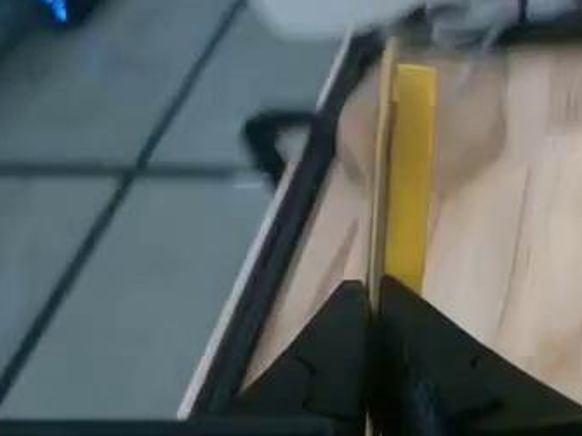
Between pixel (454, 389) and pixel (508, 181), the greater distance from the camera belongs to pixel (508, 181).
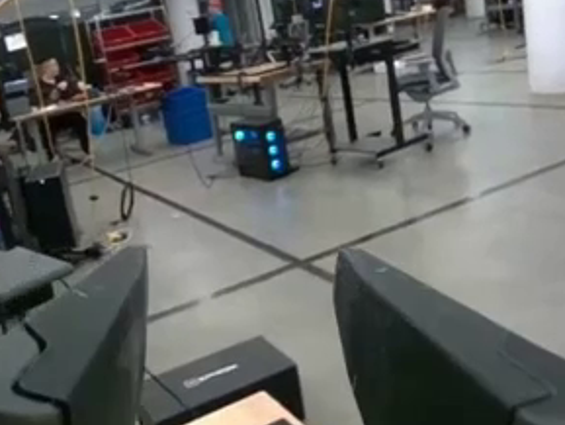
Between pixel (210, 132) and pixel (515, 363), the greater distance from the camera belongs to pixel (210, 132).
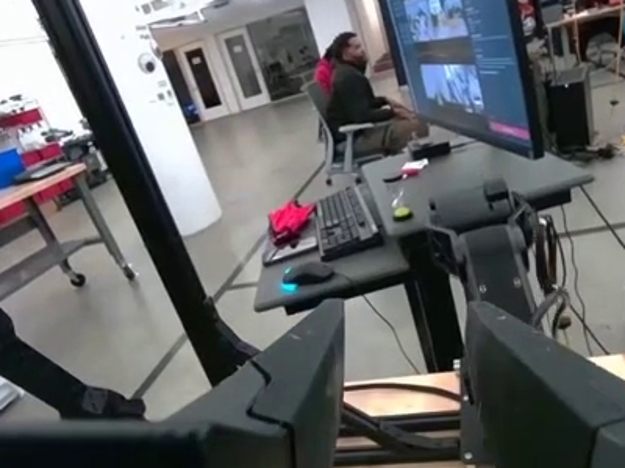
Between pixel (603, 5) and pixel (117, 111), the greater distance from the camera belongs to pixel (603, 5).
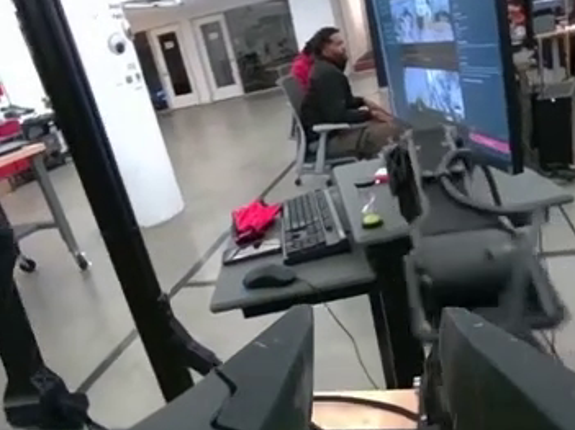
Between pixel (215, 360) and pixel (123, 409), the greater distance from the camera belongs to pixel (123, 409).
